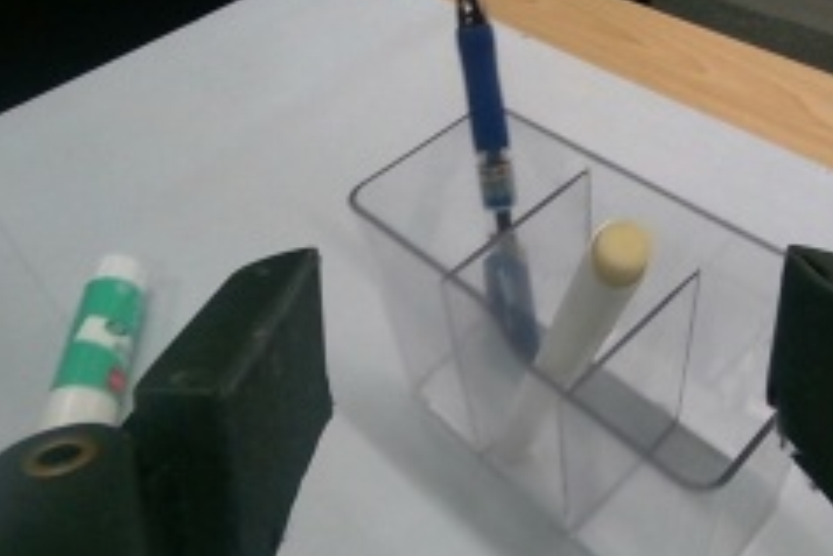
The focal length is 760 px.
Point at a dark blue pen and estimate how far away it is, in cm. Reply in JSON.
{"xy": [474, 33], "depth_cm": 22.4}
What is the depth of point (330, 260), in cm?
34.8
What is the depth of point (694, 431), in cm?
25.9
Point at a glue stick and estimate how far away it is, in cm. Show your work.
Position in the image: (89, 389)
Opposite edges: (69, 338), (129, 354)
Span in the image = √((129 - 69)² + (354 - 338)²) = 62 px
Actual span ≈ 2.3 cm
Depth = focal length · actual span / span in the image = 760 · 2.3 / 62 = 28.2 cm
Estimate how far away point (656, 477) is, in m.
0.170
